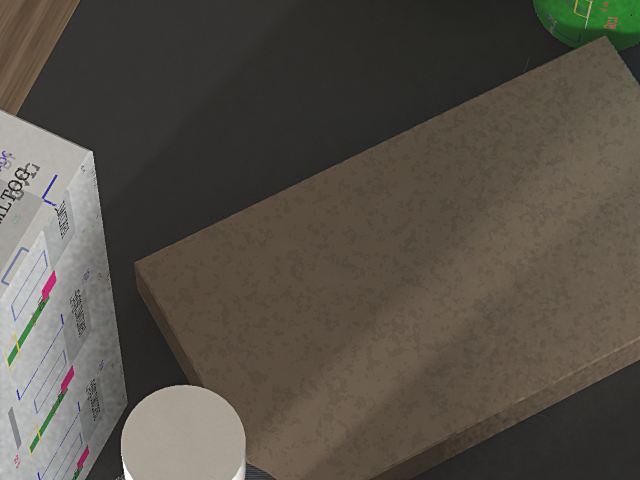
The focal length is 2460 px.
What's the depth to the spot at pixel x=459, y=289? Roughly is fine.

91 cm.

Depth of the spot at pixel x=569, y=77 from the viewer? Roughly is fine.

95 cm.

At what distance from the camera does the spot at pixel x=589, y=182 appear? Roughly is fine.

93 cm.

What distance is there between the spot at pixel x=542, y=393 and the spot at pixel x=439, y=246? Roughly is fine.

7 cm.

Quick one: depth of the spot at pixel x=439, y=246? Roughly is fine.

91 cm.

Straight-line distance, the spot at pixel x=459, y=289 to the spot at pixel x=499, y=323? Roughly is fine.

2 cm.

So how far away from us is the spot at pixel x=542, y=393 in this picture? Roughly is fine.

90 cm.

